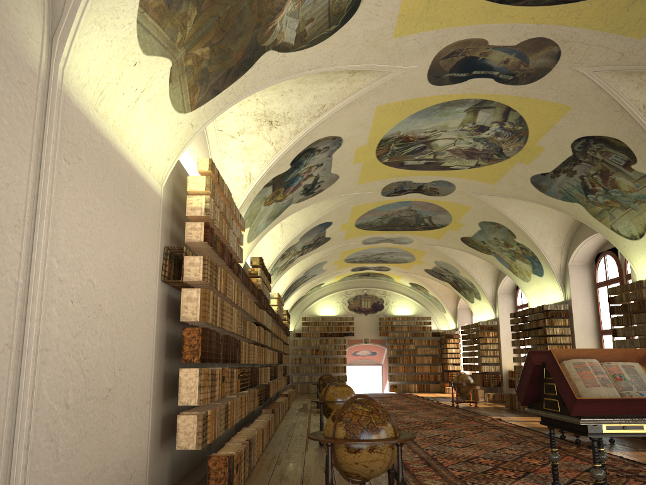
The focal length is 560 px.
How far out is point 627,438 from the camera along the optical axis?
13563 mm

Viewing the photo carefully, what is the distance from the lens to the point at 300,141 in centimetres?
1188

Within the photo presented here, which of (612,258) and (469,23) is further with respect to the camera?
(612,258)

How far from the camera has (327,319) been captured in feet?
119

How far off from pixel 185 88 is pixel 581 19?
22.1 ft

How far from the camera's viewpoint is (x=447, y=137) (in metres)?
14.3

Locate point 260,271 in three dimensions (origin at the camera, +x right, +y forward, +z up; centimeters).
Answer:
(-178, 1588, -50)

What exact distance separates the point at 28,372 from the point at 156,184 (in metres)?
3.73

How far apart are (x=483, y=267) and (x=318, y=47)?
20.4 metres

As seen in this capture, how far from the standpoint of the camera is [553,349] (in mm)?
6706

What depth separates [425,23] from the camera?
9.26 metres

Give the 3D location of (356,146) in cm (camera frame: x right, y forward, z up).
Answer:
(82, 1390, 265)

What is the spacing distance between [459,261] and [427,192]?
29.3ft

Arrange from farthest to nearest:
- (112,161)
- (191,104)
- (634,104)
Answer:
(634,104) → (191,104) → (112,161)

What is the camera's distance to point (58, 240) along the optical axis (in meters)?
4.53

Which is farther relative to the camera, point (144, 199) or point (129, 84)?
point (144, 199)

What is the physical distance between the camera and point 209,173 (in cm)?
829

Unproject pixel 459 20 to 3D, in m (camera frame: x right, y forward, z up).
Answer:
(2.28, 9.35, 3.89)

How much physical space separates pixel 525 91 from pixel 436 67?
233cm

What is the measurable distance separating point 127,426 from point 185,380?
1441 mm

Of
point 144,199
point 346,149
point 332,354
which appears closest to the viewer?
point 144,199

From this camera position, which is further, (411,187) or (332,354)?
(332,354)

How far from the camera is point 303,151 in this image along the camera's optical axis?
12.5 m
